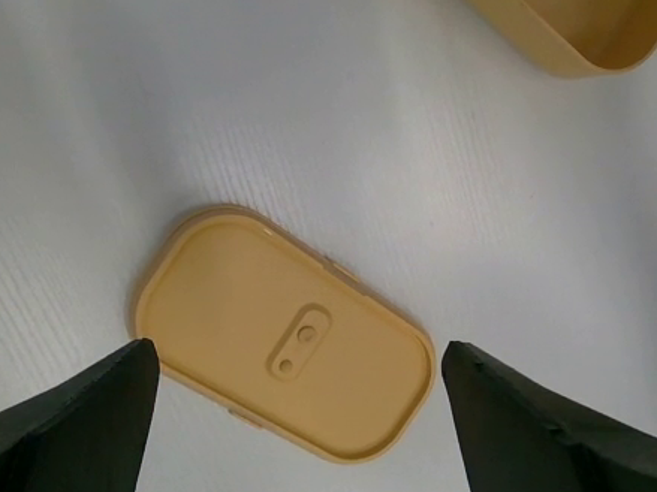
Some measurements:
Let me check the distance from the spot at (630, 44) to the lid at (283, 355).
0.27 m

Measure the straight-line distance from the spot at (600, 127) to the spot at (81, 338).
0.34 m

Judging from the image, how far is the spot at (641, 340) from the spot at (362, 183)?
0.25 m

